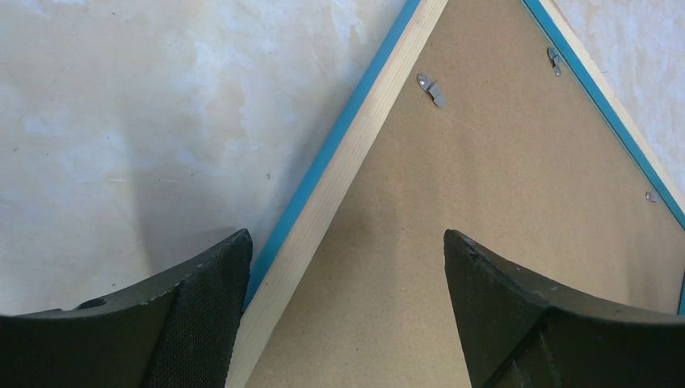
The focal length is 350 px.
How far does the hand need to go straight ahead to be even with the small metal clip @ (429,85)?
about 105 mm
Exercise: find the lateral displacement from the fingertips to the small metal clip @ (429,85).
49 mm to the right
